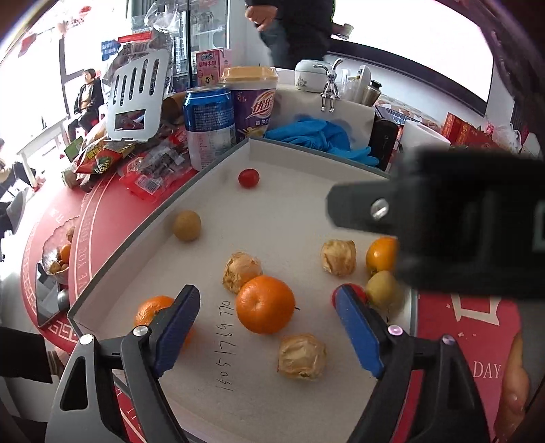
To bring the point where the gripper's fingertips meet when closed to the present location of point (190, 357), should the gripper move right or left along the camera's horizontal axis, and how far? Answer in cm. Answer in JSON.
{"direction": "left", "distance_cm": 4.9}

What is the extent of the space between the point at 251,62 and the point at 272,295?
2191 millimetres

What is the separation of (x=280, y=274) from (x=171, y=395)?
11.9 centimetres

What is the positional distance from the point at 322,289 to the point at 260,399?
0.091 m

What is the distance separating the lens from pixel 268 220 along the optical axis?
199mm

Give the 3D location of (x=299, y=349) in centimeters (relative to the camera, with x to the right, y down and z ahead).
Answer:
(1.7, 6.1, 9.7)

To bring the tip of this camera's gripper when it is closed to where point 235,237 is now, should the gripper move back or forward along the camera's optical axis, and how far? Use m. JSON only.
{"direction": "forward", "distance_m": 0.053}

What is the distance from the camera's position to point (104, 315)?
0.389 feet

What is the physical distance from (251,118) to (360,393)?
12.13 inches

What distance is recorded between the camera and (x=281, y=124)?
0.954 ft

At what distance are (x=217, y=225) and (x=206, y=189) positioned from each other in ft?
0.146

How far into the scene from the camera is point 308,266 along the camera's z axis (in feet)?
0.542

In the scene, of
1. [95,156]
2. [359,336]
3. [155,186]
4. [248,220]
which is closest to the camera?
[359,336]

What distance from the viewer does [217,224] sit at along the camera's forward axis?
0.193 meters

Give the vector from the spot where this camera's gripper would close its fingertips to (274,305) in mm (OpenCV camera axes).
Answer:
(4, 5, -20)

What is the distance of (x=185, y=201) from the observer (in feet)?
0.606

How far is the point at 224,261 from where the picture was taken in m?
0.165

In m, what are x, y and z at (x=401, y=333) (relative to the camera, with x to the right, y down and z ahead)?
(0.055, 0.042, 0.066)

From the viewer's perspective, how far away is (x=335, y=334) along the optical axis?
0.126 meters

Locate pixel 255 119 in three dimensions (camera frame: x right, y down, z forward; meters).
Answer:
(-0.016, -0.152, 0.251)

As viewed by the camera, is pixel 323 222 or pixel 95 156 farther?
pixel 95 156

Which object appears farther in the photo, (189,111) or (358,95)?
(358,95)

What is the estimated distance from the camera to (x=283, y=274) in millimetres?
159

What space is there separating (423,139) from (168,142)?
356 millimetres

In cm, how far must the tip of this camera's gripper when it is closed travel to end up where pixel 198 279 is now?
5.7

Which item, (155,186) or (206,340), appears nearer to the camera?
(206,340)

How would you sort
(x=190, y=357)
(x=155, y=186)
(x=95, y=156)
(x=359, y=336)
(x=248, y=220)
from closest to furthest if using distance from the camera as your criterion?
1. (x=359, y=336)
2. (x=190, y=357)
3. (x=248, y=220)
4. (x=155, y=186)
5. (x=95, y=156)
